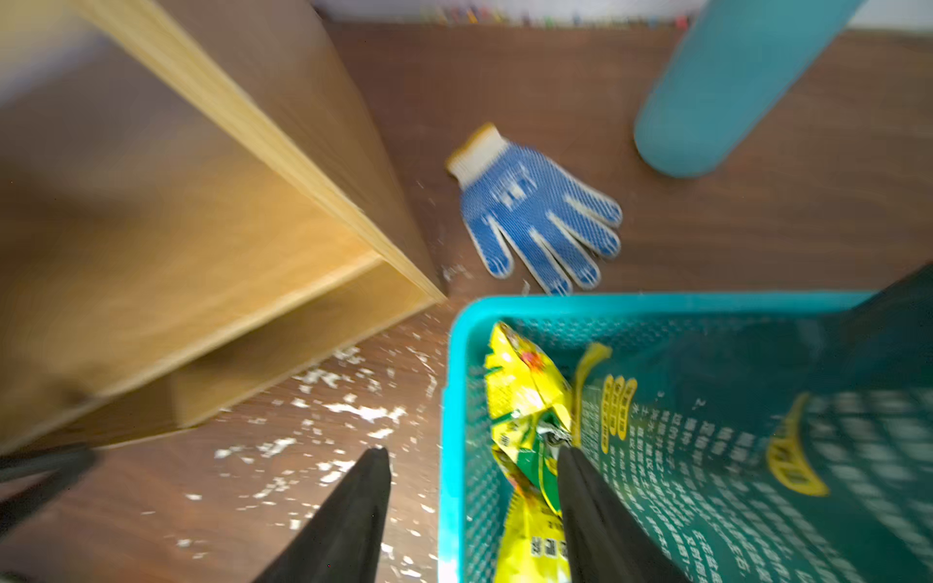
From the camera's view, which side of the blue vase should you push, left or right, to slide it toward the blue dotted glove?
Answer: right
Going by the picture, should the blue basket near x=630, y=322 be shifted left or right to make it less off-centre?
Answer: left
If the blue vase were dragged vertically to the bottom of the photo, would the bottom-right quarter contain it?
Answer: yes
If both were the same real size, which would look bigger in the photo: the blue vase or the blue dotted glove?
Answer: the blue vase
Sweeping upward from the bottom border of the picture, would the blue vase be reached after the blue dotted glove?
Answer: yes
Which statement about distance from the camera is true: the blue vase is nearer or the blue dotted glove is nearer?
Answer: the blue vase is nearer
